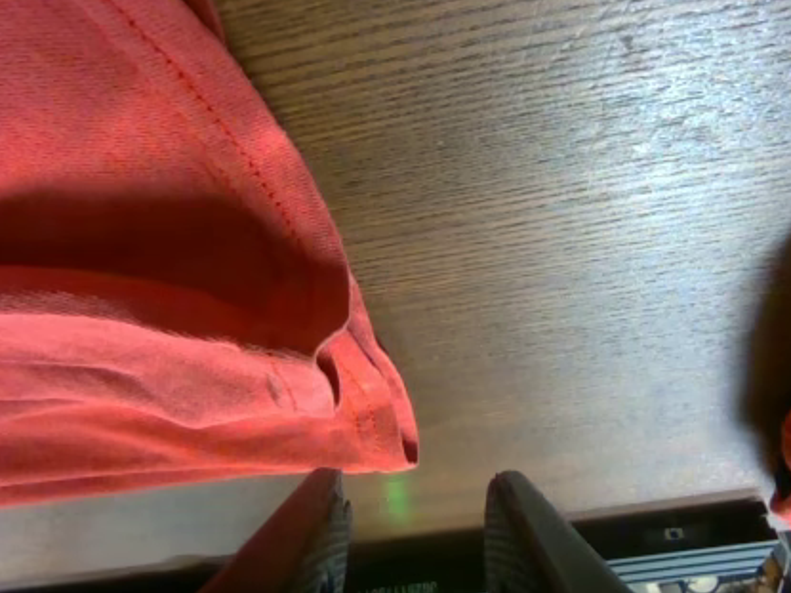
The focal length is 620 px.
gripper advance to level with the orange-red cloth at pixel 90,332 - 61 millimeters
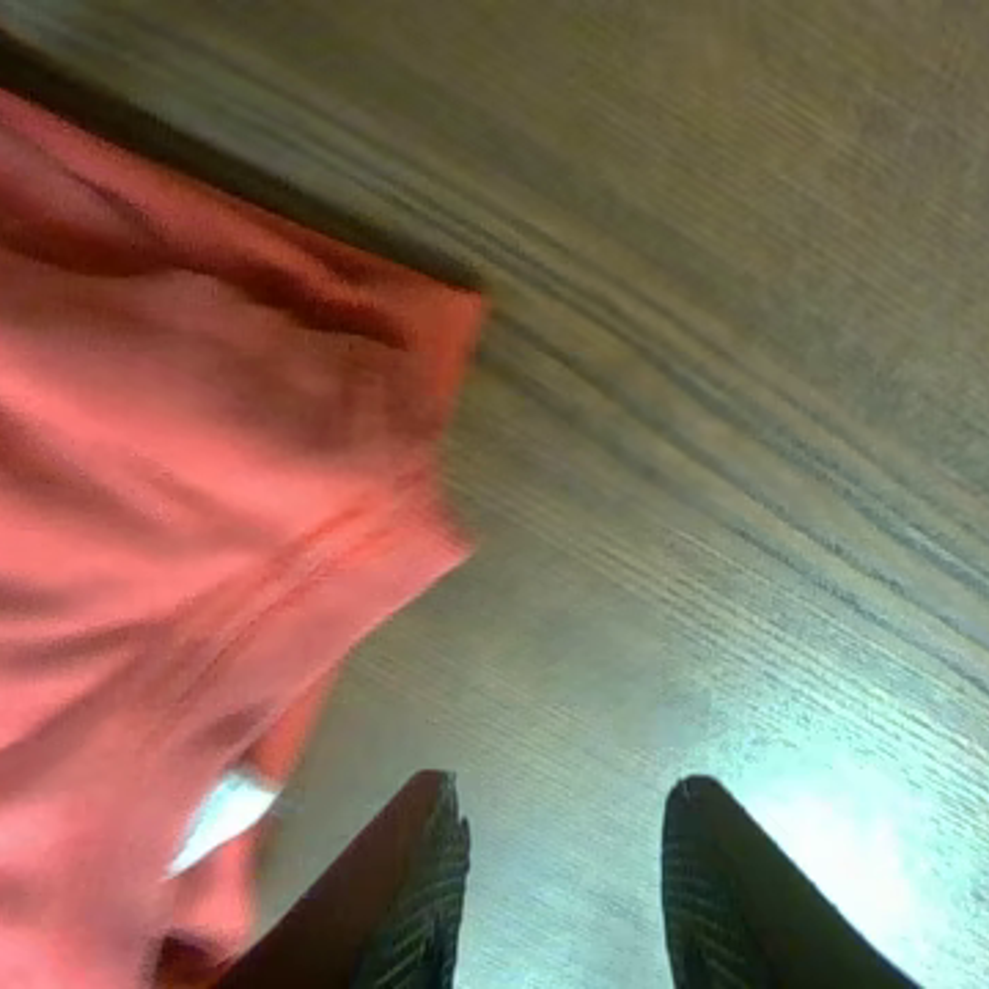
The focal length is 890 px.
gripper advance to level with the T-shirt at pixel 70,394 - 108 millimeters
